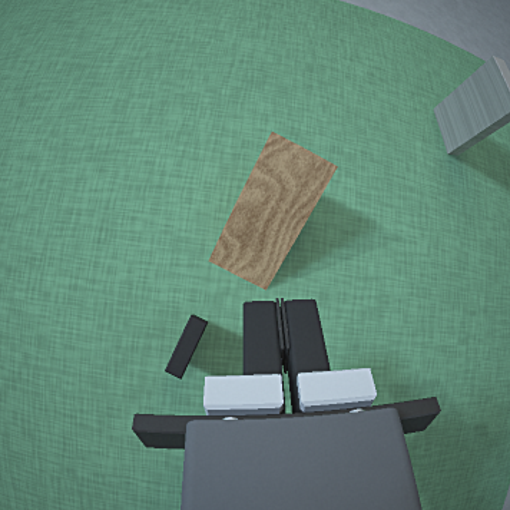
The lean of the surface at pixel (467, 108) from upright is 0°.
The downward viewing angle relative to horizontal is 77°.
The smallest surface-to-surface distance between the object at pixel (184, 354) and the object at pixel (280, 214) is 34 millimetres.
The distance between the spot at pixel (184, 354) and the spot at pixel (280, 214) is 96 millimetres.
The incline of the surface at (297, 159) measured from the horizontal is 36°.
